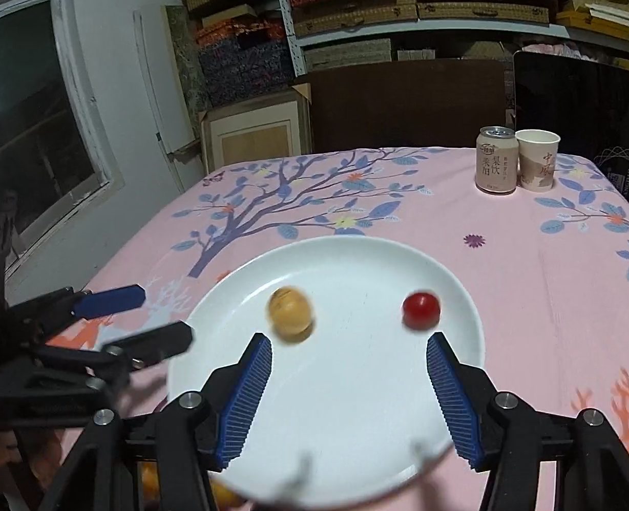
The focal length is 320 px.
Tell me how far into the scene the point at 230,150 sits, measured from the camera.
approximately 5 ft
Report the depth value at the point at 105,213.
approximately 4 ft
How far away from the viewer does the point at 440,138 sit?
approximately 4 ft
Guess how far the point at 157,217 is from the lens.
approximately 2 ft
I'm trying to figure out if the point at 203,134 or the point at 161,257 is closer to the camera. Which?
the point at 161,257
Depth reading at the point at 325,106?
approximately 4 ft
